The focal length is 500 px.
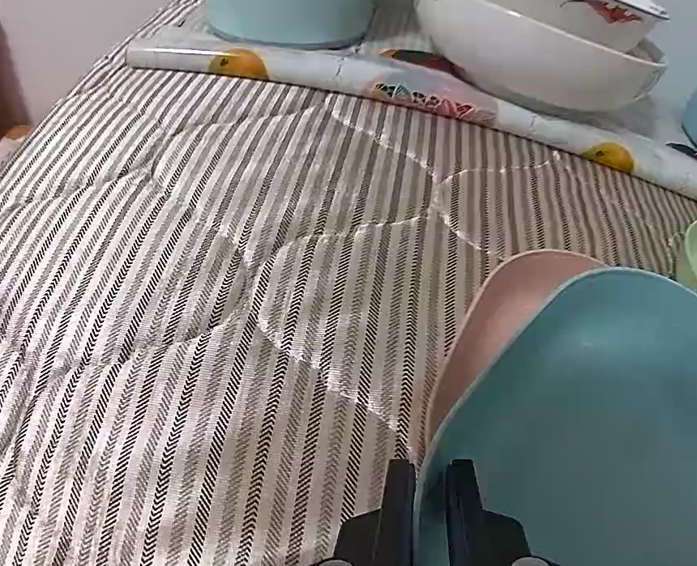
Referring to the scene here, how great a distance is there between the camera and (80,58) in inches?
19.00

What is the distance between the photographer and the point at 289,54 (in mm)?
289

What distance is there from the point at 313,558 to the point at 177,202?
0.562 ft

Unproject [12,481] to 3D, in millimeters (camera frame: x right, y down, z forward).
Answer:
(-127, 65, 142)

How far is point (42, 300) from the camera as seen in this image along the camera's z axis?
7.43 inches

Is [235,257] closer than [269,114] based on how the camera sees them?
Yes

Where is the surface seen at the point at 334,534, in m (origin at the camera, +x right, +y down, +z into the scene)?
(-0.007, 0.080, 0.147)

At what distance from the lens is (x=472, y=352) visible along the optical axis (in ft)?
0.552

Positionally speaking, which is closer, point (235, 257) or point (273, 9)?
point (235, 257)

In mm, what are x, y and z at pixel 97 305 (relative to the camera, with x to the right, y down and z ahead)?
(-106, 6, 190)

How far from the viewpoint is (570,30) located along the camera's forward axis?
0.256 meters

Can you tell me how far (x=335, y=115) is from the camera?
11.46 inches

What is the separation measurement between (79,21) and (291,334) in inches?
19.72

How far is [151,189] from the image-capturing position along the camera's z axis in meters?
0.236

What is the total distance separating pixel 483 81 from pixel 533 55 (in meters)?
0.048

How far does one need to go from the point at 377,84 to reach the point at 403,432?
0.211 m

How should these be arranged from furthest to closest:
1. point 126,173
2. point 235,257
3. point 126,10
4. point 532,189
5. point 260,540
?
point 126,10 > point 532,189 > point 126,173 > point 235,257 > point 260,540

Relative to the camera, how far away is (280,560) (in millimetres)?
139

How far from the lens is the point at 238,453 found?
16.0 cm

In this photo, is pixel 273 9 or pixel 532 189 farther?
pixel 273 9

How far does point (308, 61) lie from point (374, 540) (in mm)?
279

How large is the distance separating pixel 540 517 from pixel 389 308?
10.9cm

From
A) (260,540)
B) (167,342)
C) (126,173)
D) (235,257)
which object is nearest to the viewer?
(260,540)
